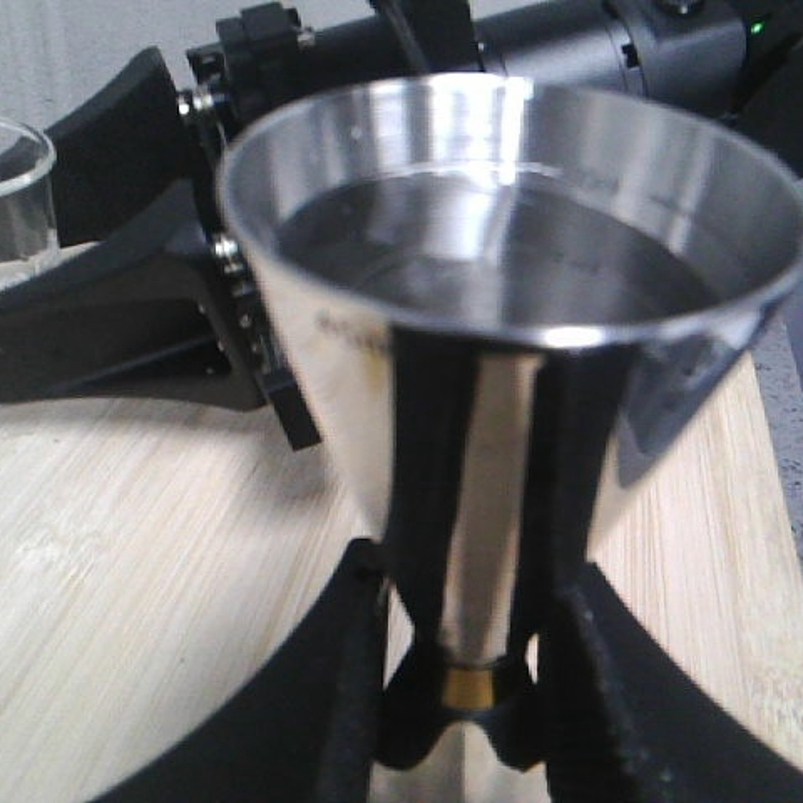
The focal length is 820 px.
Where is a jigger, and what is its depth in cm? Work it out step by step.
Location: (512, 271)
Opposite edges: (511, 79), (537, 764)
Apparent span = √((537 - 511)² + (764 - 79)²) = 685 px
Real span ≈ 9.2 cm
Distance from the camera = focal length × real span / apparent span = 820 × 9.2 / 685 = 11.0 cm
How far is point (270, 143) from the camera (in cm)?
8.8
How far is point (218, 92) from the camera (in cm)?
20.9
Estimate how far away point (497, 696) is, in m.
0.107
